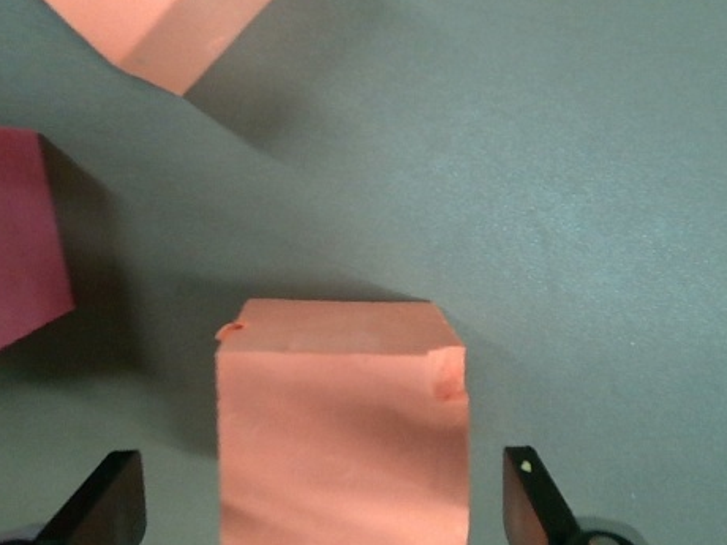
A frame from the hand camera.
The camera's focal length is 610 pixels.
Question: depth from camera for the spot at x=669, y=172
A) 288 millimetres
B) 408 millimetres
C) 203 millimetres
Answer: C

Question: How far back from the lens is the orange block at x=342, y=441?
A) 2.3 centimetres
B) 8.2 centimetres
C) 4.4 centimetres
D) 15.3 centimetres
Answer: D

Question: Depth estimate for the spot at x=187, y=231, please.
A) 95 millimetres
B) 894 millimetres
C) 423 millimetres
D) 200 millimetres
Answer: D

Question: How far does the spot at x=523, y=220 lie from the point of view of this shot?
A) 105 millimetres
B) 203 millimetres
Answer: B

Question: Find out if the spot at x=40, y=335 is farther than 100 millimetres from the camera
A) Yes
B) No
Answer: A

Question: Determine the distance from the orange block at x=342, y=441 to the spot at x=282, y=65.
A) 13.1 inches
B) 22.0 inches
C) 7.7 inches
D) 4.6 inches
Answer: D

